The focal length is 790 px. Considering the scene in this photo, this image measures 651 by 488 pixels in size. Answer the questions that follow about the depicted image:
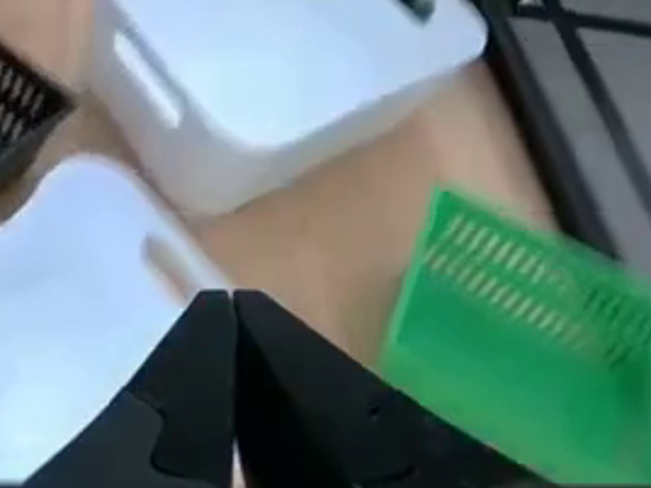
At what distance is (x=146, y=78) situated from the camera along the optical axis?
356 millimetres

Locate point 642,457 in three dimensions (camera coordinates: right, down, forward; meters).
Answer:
(0.142, 0.098, 0.411)

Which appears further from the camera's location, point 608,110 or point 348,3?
point 608,110

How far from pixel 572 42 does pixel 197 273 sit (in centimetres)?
203.0

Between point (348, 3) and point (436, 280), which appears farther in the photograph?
point (348, 3)

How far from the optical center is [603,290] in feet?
1.417

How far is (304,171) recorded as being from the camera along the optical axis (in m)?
0.442

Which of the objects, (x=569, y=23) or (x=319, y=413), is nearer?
(x=319, y=413)

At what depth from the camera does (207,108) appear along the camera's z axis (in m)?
0.340

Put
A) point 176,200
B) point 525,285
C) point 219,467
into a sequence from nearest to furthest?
point 219,467
point 176,200
point 525,285

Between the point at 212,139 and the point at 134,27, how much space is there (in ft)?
0.212

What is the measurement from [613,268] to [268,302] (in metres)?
0.356

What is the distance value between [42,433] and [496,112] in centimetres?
35.9

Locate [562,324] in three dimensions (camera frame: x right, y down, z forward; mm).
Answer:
(119, 41, 448)

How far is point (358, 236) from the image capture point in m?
0.441

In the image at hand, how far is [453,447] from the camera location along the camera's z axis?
0.068 metres

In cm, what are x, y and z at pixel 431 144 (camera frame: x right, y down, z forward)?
(6.2, -6.2, 50.3)

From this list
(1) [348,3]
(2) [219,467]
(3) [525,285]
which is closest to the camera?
(2) [219,467]

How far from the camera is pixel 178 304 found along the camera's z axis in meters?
0.373

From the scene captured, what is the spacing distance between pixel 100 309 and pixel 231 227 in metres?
0.087

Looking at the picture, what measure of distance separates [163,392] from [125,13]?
0.311 metres

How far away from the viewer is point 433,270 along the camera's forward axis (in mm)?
439

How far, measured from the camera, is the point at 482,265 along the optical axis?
0.430 metres
